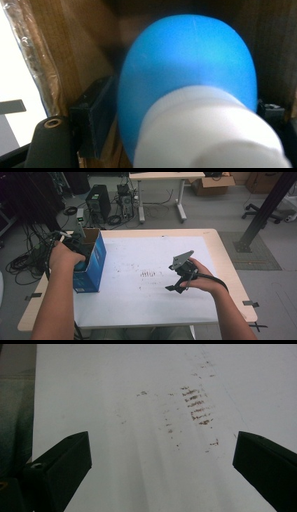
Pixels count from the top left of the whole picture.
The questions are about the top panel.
closer to camera: the surface at [156, 75] or the surface at [19, 56]? surface at [156, 75]
closer to camera: the surface at [24, 105] or the surface at [168, 73]? surface at [168, 73]
closer to camera: the surface at [169, 81] or the surface at [16, 114]? surface at [169, 81]
Checking: how far is the surface at [27, 139] from my camera right now in centimeters? Leave out the unit. 29.8
Distance between the surface at [169, 81] and the surface at [16, 114] please
Report lengths in centimeters. Leave out the unit. 31.1
Length of the straight line joining the surface at [24, 105] and the surface at [19, 56] in centimeters? Leave out the unit. 8.2
